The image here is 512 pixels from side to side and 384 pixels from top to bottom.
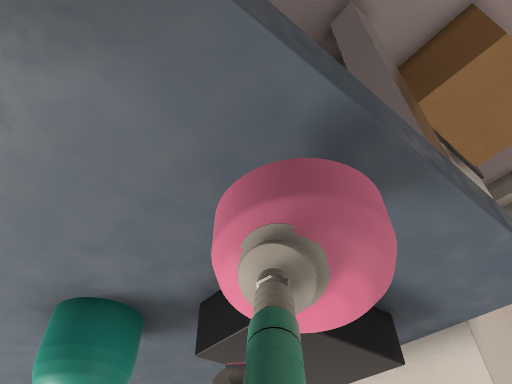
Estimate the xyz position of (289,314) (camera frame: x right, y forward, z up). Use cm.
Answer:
(1.1, 12.5, -4.2)

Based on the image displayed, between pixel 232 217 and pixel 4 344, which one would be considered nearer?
pixel 232 217

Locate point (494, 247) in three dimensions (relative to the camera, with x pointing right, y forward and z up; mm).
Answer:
(228, 352, -53)

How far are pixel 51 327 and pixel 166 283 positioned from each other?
13.3cm

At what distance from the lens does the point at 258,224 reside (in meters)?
0.17

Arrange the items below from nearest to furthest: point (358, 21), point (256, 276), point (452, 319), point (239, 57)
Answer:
point (256, 276), point (239, 57), point (452, 319), point (358, 21)

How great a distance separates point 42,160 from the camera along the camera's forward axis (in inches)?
10.45

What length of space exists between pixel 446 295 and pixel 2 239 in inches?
18.08

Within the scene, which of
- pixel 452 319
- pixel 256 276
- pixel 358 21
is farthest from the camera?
pixel 358 21

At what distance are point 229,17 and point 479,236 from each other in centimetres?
29.5

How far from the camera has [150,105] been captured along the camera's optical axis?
234mm

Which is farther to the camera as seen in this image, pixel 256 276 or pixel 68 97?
pixel 68 97

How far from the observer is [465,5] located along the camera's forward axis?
91.7cm

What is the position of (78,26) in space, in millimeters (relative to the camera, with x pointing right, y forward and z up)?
(-95, 198, 89)

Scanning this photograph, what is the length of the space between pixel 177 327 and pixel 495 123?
0.94 metres

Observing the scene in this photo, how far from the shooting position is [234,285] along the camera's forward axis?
0.19 meters

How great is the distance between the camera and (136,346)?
0.42 metres

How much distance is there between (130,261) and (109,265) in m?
0.02

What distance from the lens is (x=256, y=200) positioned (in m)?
0.18

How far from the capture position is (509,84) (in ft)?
2.88

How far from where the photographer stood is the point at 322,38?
0.97m

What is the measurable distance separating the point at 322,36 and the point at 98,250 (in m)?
0.84
